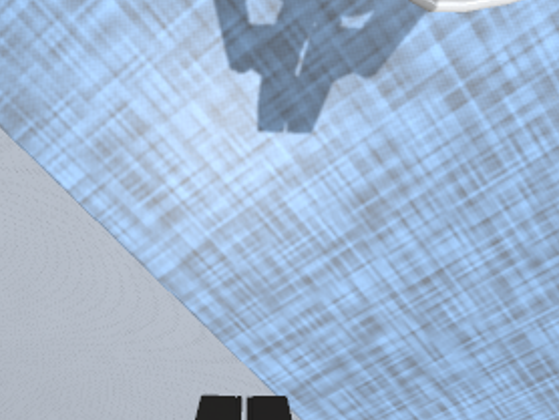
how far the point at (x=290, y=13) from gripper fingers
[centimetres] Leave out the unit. 13.7
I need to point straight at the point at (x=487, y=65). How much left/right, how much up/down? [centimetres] right by 8.9 and up by 8.3
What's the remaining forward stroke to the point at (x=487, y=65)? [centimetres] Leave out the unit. 9.3
